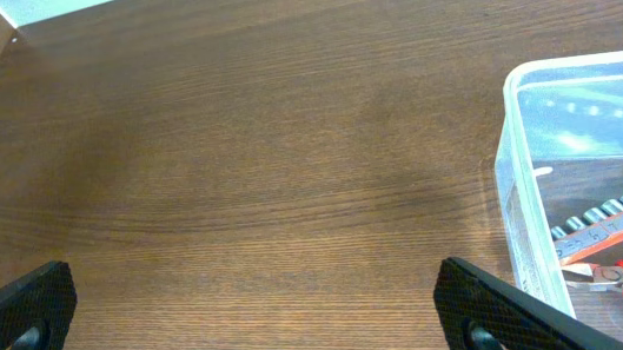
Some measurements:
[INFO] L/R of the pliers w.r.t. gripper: right
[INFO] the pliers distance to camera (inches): 9.4
